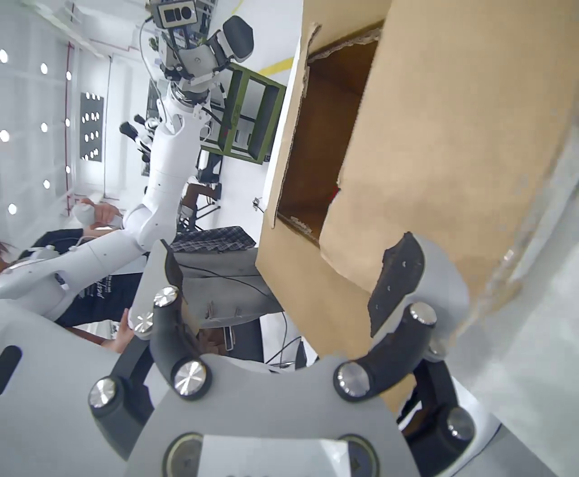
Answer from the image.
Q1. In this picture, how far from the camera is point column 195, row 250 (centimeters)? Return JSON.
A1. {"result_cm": 86}

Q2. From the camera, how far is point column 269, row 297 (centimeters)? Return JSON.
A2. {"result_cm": 89}

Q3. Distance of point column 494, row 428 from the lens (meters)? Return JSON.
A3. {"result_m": 0.25}

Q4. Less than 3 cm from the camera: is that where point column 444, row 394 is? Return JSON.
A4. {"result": false}

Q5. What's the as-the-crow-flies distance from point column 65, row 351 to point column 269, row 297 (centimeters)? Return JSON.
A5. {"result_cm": 66}

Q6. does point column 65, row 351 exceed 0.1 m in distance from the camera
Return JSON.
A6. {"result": true}

